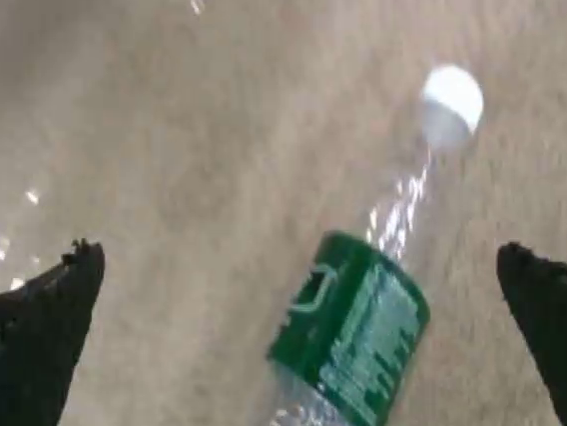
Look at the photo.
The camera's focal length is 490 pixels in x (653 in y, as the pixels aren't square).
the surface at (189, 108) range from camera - 33 cm
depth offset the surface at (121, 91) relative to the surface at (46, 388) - 25 cm
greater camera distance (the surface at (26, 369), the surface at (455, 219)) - the surface at (455, 219)
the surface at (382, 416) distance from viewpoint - 21 cm
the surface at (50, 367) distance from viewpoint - 9 cm
